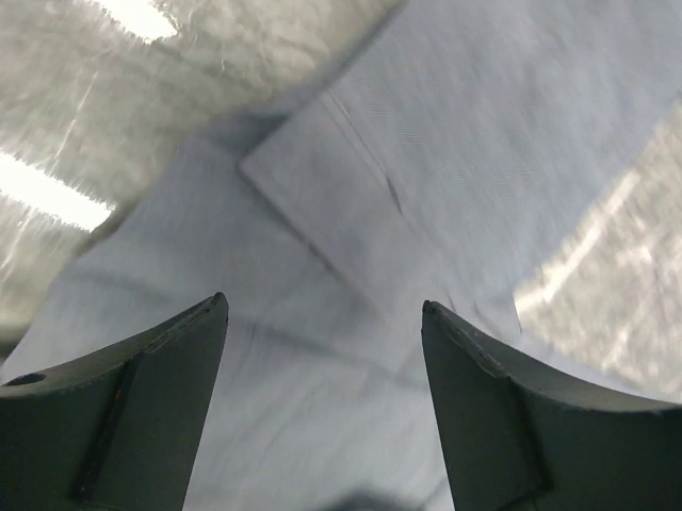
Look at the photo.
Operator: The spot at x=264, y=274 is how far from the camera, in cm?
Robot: 20.8 centimeters
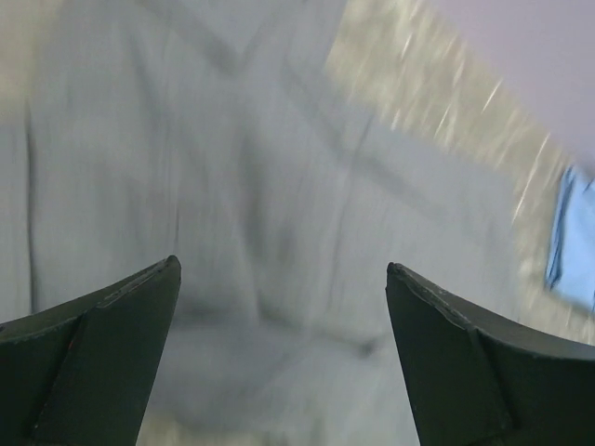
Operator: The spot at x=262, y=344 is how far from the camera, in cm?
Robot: 32.3 centimeters
